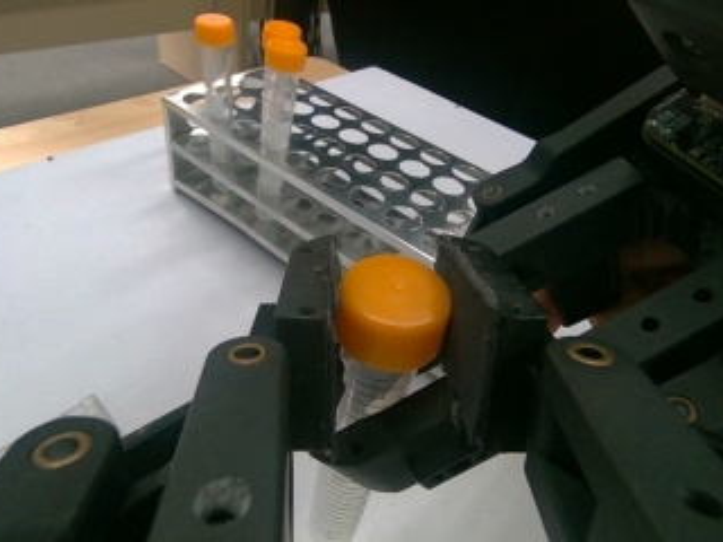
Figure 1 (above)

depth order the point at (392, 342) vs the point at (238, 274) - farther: point at (238, 274)
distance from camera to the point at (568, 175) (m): 0.127
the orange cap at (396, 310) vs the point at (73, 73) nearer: orange cap at (396, 310)
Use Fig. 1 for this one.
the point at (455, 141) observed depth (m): 0.493
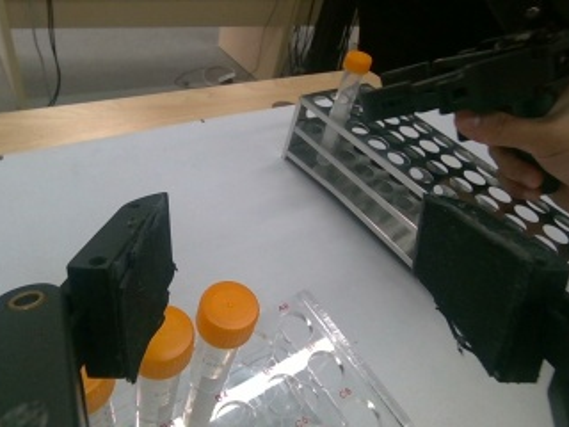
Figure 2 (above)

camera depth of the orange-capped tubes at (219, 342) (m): 0.129
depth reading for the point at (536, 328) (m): 0.073
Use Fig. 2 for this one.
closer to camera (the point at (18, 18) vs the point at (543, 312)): point at (543, 312)
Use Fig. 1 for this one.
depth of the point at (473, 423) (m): 0.081
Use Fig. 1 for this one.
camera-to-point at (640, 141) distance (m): 0.125
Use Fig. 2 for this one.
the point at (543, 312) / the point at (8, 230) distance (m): 0.313
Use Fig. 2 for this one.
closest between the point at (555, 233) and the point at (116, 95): point at (555, 233)
